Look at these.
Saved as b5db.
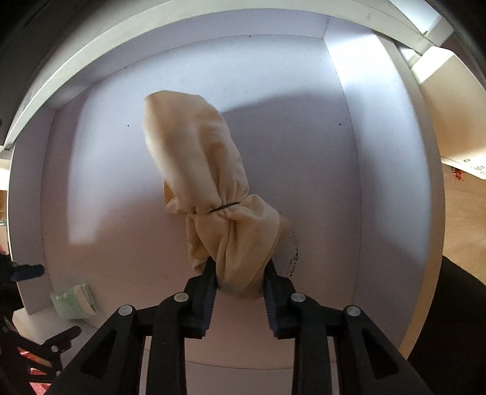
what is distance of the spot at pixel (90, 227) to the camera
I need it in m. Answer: 0.177
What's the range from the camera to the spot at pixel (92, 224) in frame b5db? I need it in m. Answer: 0.177
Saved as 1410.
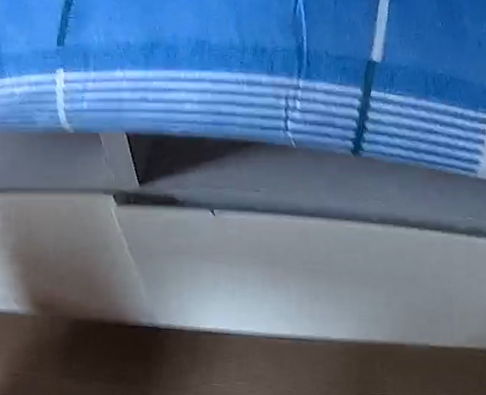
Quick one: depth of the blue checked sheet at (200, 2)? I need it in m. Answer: 0.137
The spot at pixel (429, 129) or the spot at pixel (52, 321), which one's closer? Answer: spot at pixel (429, 129)
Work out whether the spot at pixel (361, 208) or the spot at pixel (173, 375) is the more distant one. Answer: spot at pixel (173, 375)
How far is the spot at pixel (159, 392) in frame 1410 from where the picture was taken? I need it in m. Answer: 0.430
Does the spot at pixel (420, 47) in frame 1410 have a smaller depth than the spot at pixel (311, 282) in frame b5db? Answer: yes
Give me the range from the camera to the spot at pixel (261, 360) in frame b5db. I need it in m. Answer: 0.156
